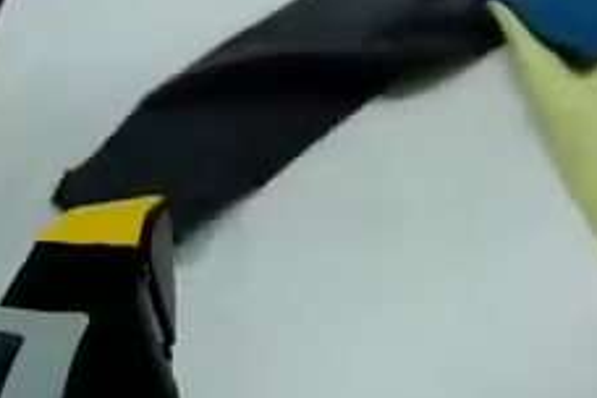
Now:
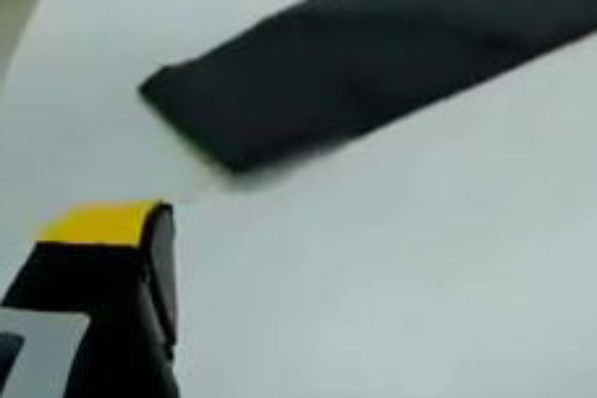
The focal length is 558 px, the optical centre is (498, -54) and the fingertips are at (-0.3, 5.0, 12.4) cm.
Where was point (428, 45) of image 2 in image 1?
[305, 102]
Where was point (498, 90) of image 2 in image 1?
[359, 149]
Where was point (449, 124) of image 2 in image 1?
[321, 187]
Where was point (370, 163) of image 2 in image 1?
[262, 228]
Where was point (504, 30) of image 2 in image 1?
[369, 84]
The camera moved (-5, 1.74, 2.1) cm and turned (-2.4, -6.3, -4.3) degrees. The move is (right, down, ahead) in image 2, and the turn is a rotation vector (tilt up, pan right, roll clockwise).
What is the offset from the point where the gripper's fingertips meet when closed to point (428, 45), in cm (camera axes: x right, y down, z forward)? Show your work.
In image 1: (305, 102)
Lens distortion: too large to triangulate
Depth ≈ 28.9 cm
Right of the camera ≈ -3.7 cm
Down from the camera ≈ 5.3 cm
From the fingertips = (right, down, depth) − fingertips = (-3.7, 5.3, 28.9) − (-0.3, 5.0, 12.4) = (-3.4, 0.3, 16.5) cm
Would the fingertips close on that exact spot? no
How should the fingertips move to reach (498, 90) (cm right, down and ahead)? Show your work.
In image 1: (359, 149)
Lens distortion: too large to triangulate
Depth ≈ 26.9 cm
Right of the camera ≈ 0.0 cm
Down from the camera ≈ 7.1 cm
From the fingertips = (right, down, depth) − fingertips = (0.0, 7.1, 26.9) − (-0.3, 5.0, 12.4) = (0.3, 2.1, 14.5) cm
Would the fingertips close on that exact spot? no
